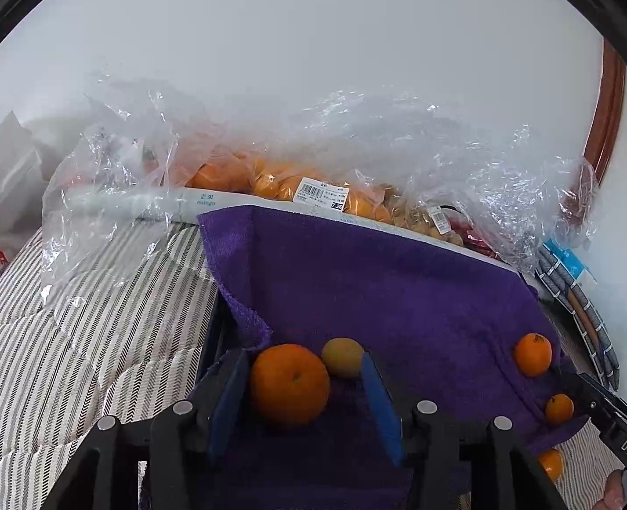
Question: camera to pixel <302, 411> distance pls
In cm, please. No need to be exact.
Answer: Around 11 cm.

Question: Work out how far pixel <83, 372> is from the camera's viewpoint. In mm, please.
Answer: Around 105 mm.

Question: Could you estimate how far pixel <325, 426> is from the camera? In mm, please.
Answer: Around 120 mm.

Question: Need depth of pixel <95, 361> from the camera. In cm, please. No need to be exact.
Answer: Around 11 cm.

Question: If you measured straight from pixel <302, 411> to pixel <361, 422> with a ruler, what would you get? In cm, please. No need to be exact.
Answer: Around 4 cm.

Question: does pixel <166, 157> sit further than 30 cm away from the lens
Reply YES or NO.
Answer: NO.

